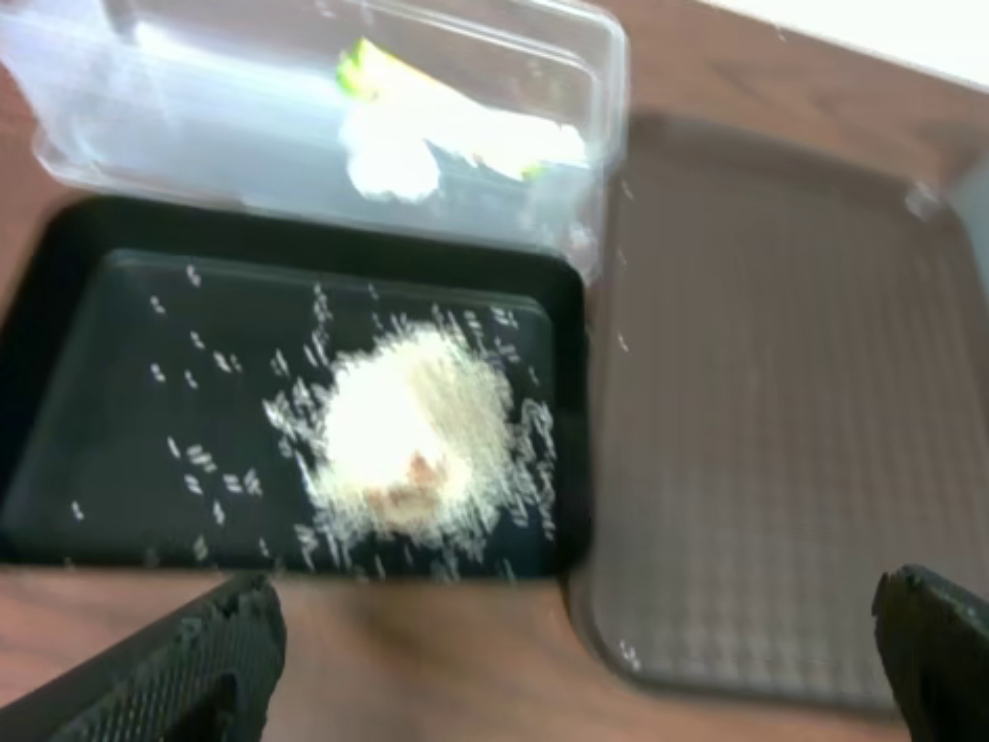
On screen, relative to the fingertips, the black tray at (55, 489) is higher.
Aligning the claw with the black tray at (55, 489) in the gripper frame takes 233 mm to the left and 110 mm down.
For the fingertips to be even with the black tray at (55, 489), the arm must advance 175 mm.
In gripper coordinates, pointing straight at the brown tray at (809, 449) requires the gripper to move down.
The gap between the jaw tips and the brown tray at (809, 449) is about 352 mm.
